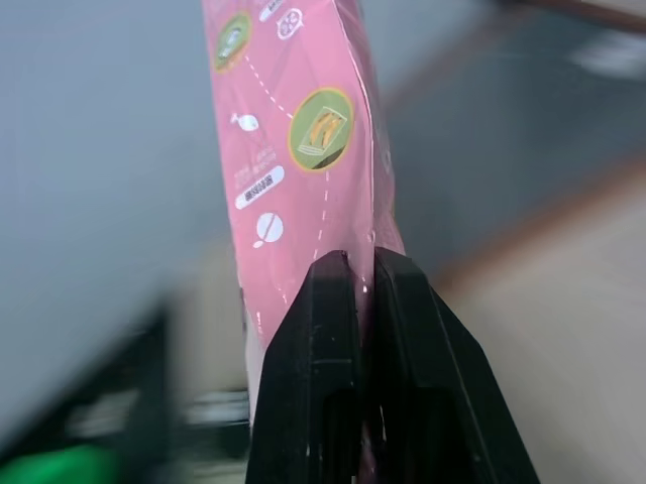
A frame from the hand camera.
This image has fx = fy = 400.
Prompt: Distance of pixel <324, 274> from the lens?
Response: The depth is 7.6 centimeters.

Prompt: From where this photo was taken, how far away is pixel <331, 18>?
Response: I'd estimate 12.4 centimeters.

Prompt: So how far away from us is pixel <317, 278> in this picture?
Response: The depth is 7.5 centimeters.

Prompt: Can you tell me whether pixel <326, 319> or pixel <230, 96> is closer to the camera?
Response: The nearer one is pixel <326, 319>.

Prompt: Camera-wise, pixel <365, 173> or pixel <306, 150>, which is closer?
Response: Pixel <365, 173> sits closer.

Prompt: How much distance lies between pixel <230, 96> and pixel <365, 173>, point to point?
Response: approx 8.9 centimeters

